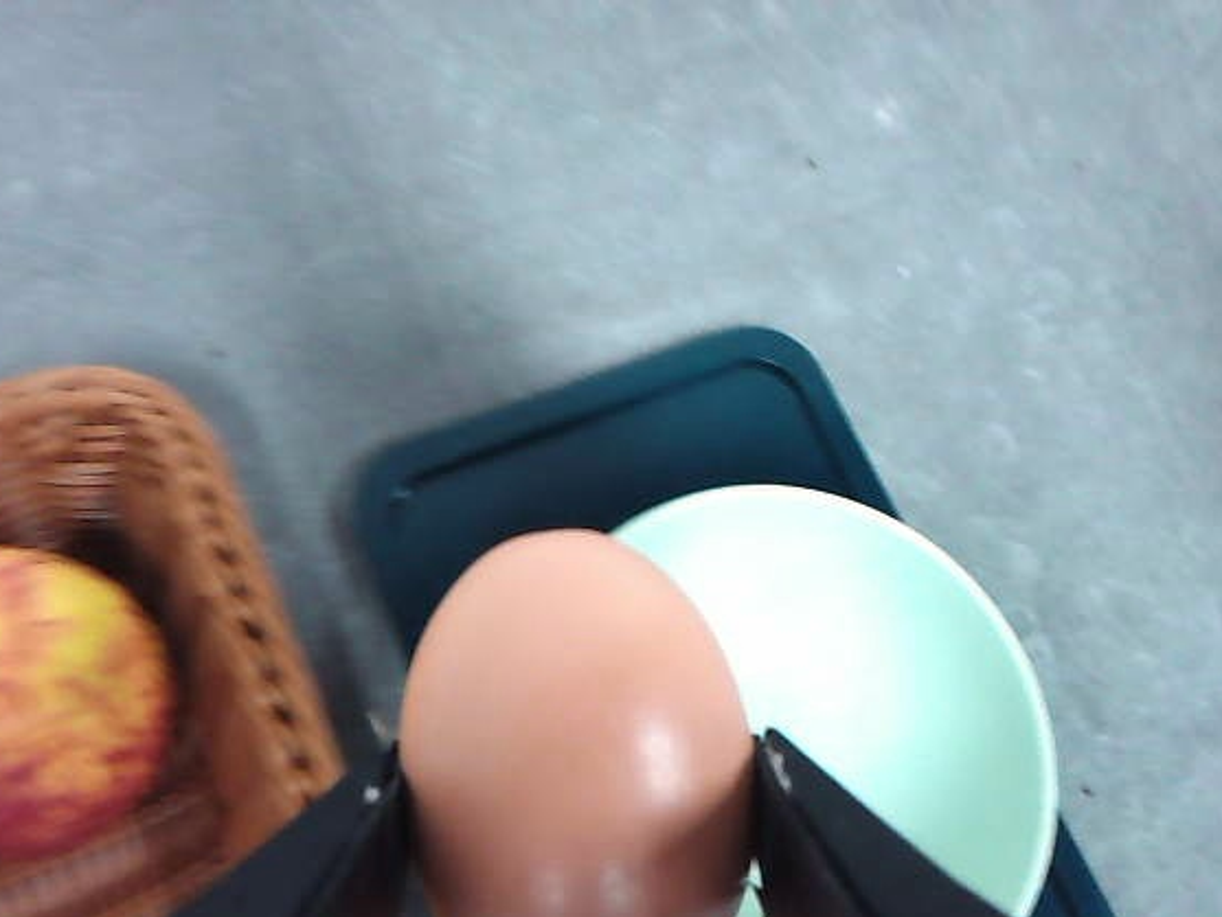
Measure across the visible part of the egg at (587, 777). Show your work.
True size ≈ 3.9 cm
Opposite edges: (412, 806), (750, 752)
Size in pixels = √((750 - 412)² + (806 - 752)²) = 342 px
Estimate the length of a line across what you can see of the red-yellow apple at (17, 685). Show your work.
True size ≈ 6.9 cm
Opposite edges: (14, 855), (20, 550)
Size in pixels = √((20 - 14)² + (855 - 550)²) = 305 px
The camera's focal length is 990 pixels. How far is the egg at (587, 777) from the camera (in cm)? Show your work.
Depth = focal length × true size / size in pixels = 990 × 3.9 / 342 = 11.3 cm
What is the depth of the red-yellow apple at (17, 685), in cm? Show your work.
Depth = focal length × true size / size in pixels = 990 × 6.9 / 305 = 22.4 cm
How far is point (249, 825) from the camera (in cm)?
25.4
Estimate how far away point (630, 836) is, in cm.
10.6
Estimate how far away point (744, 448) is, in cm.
33.7
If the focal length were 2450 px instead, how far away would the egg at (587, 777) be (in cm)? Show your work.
Depth = focal length × true size / size in pixels = 2450 × 3.9 / 342 = 27.9 cm
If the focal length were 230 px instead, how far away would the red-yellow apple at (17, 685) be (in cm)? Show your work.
Depth = focal length × true size / size in pixels = 230 × 6.9 / 305 = 5.2 cm
